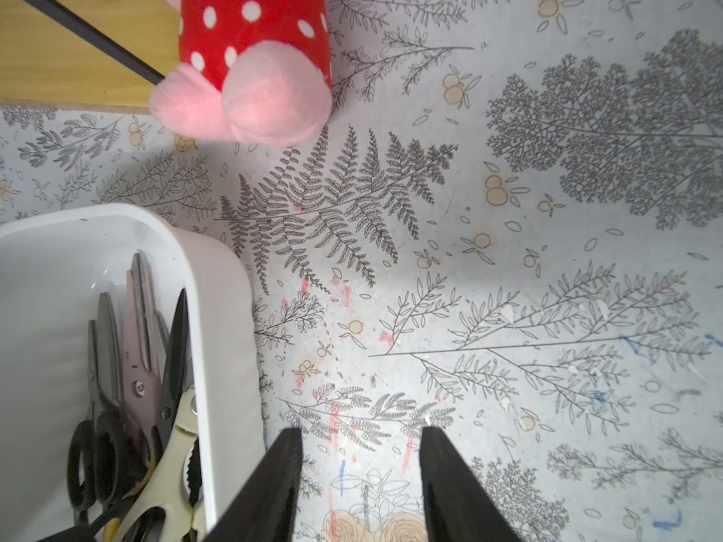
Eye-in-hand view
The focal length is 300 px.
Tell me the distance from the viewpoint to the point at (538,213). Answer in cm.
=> about 16.5 centimeters
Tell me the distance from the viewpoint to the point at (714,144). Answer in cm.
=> about 14.7 centimeters
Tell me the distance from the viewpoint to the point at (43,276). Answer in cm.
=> about 20.4 centimeters
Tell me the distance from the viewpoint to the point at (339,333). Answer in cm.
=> about 19.3 centimeters
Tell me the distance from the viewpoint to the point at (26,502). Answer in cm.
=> about 18.9 centimeters
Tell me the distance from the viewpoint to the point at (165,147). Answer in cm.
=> about 22.1 centimeters
